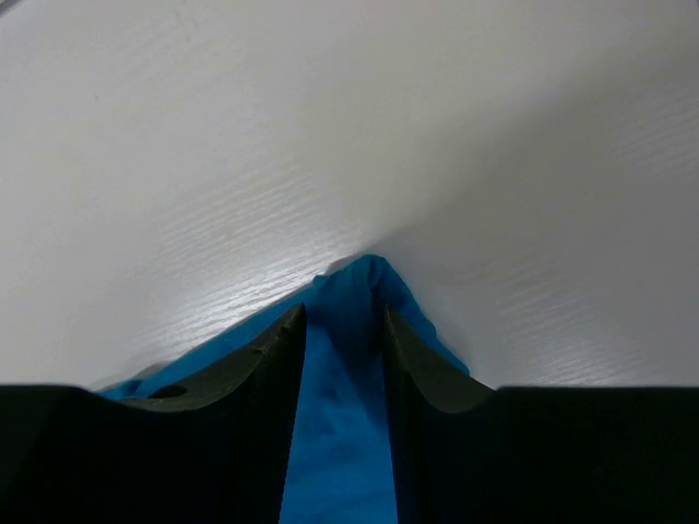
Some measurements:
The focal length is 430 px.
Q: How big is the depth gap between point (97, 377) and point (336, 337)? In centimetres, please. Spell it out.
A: four centimetres
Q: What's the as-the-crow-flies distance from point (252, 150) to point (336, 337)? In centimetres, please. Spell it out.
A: eight centimetres
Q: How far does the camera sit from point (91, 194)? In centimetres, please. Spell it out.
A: eighteen centimetres
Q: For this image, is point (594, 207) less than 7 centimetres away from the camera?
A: no
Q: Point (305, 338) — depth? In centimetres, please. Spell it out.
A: fifteen centimetres
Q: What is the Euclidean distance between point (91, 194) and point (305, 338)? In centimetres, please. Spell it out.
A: twelve centimetres
